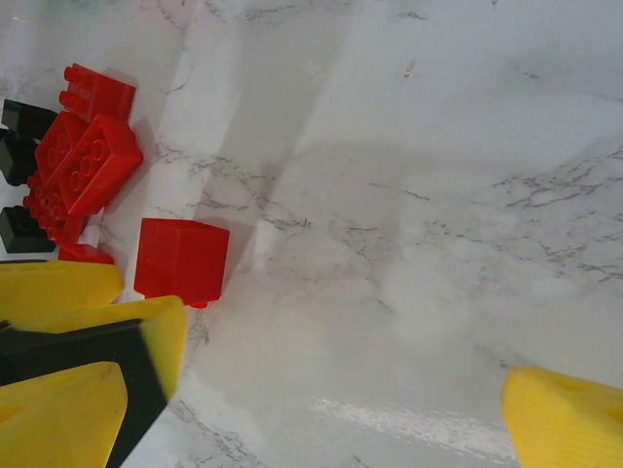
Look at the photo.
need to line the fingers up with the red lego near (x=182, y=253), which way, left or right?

left

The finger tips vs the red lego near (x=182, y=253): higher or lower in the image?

lower

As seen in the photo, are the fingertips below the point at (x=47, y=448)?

no

